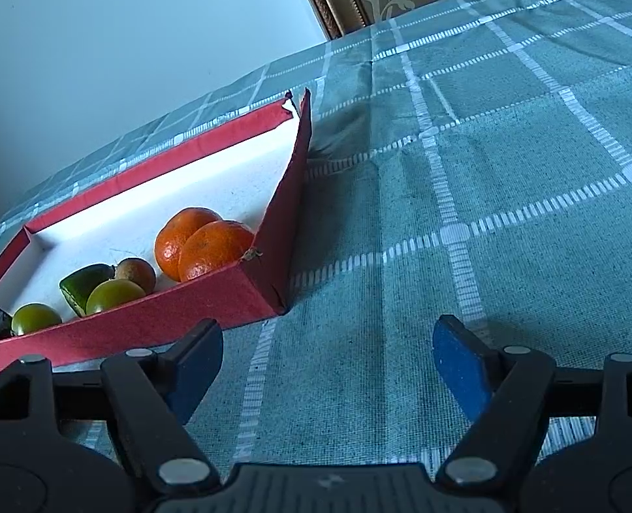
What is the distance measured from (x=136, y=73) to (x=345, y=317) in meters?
0.84

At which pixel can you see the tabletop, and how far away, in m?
(563, 232), 0.178 m

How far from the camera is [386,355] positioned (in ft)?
0.57

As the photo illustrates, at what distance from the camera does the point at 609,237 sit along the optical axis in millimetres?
164

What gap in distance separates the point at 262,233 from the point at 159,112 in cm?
79.0

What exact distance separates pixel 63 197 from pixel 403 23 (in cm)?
49.8

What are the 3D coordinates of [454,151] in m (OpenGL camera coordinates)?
(0.078, 0.058, -0.261)

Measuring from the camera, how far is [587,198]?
0.18 metres

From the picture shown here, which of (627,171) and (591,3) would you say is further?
(591,3)

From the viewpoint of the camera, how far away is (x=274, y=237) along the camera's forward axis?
227 millimetres

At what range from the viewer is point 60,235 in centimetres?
43.1

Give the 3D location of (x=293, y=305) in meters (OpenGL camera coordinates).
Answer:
(-0.010, -0.022, -0.220)

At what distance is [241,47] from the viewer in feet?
2.82

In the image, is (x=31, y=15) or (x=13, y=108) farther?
(x=13, y=108)

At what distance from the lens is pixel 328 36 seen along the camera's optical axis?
79.3cm

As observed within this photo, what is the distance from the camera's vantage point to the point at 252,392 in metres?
0.19

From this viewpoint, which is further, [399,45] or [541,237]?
[399,45]

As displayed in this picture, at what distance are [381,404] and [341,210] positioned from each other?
131 millimetres
